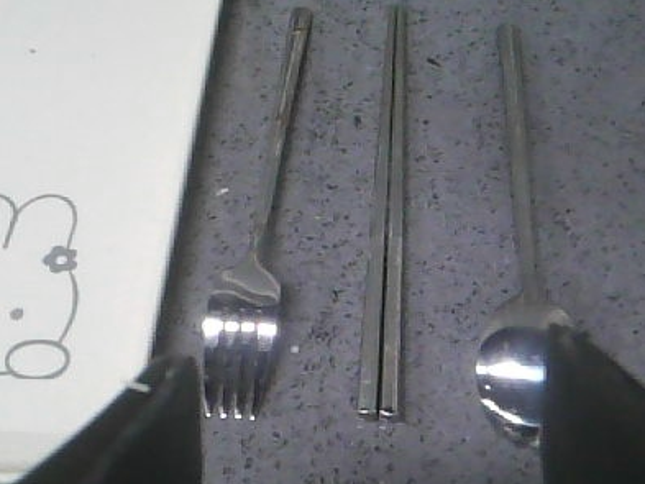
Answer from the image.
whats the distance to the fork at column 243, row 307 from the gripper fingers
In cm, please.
17
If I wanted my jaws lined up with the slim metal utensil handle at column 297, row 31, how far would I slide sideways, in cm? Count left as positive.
3
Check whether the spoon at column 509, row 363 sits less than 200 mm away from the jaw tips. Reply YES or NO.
YES
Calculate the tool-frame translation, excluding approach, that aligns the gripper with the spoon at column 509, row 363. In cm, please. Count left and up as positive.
-5, -8
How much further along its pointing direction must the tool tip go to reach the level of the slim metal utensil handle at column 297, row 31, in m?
0.26
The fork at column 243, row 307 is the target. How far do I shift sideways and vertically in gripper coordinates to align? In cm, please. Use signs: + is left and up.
5, -7
